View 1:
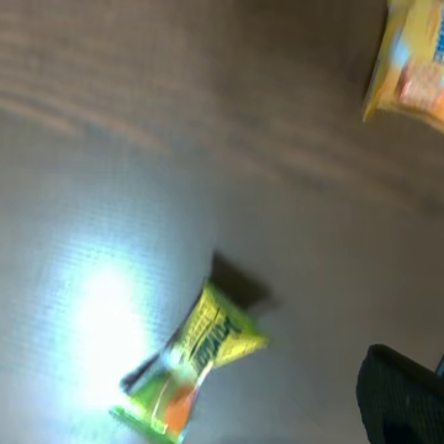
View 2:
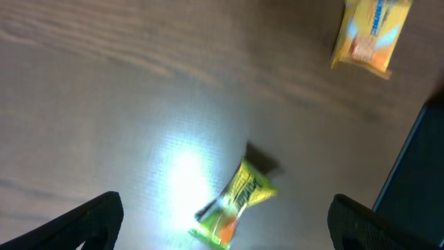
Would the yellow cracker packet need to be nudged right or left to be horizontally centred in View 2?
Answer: Left.
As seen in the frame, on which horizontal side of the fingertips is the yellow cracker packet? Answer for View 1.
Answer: Right.
